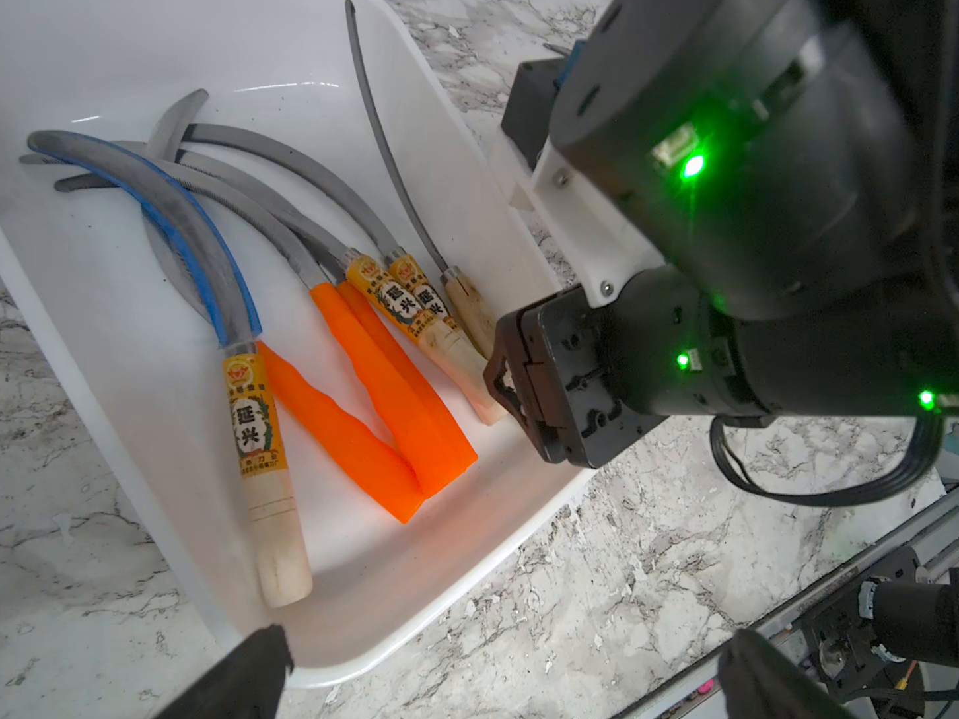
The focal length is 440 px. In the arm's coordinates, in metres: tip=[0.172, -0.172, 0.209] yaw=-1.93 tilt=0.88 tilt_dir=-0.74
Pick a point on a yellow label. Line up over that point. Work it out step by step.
Yellow label: pixel (255, 422)
Where the gripper would land: (364, 591)
Offset right in the image ≈ -0.069 m
Offset up in the image ≈ 0.083 m
Image right, in the arm's axes = (cos(yaw), sin(yaw)) = (cos(-1.93), sin(-1.93)) = (-0.352, -0.936)
Image up, in the arm's axes = (-sin(yaw), cos(yaw)) = (0.936, -0.352)
Move = offset right × image right + offset up × image up = -0.069 × (-0.352, -0.936) + 0.083 × (0.936, -0.352) = (0.102, 0.035) m
Target = tip + move = (0.172, -0.172) + (0.102, 0.035) = (0.274, -0.137) m
Length of the move = √(0.102² + 0.035²) = 0.108 m
Lined up before the move (within 0.02 m)? 0.108 ≥ 0.02, so no
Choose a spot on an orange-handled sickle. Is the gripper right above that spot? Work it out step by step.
Orange-handled sickle: pixel (356, 449)
Where the gripper would land: (364, 591)
Offset right in the image ≈ -0.013 m
Offset up in the image ≈ 0.075 m
Image right, in the arm's axes = (cos(yaw), sin(yaw)) = (cos(-1.93), sin(-1.93)) = (-0.352, -0.936)
Image up, in the arm's axes = (-sin(yaw), cos(yaw)) = (0.936, -0.352)
Move = offset right × image right + offset up × image up = -0.013 × (-0.352, -0.936) + 0.075 × (0.936, -0.352) = (0.075, -0.014) m
Target = tip + move = (0.172, -0.172) + (0.075, -0.014) = (0.247, -0.186) m
Length of the move = √(0.075² + (-0.014)²) = 0.076 m
Lined up (within 0.02 m)? 0.076 ≥ 0.02, so no
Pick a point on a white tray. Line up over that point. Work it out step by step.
White tray: pixel (8, 65)
Where the gripper would land: (364, 591)
Offset right in the image ≈ -0.204 m
Offset up in the image ≈ 0.243 m
Image right, in the arm's axes = (cos(yaw), sin(yaw)) = (cos(-1.93), sin(-1.93)) = (-0.352, -0.936)
Image up, in the arm's axes = (-sin(yaw), cos(yaw)) = (0.936, -0.352)
Move = offset right × image right + offset up × image up = -0.204 × (-0.352, -0.936) + 0.243 × (0.936, -0.352) = (0.299, 0.105) m
Target = tip + move = (0.172, -0.172) + (0.299, 0.105) = (0.471, -0.067) m
Length of the move = √(0.299² + 0.105²) = 0.317 m
Lined up before the move (within 0.02 m)? 0.317 ≥ 0.02, so no
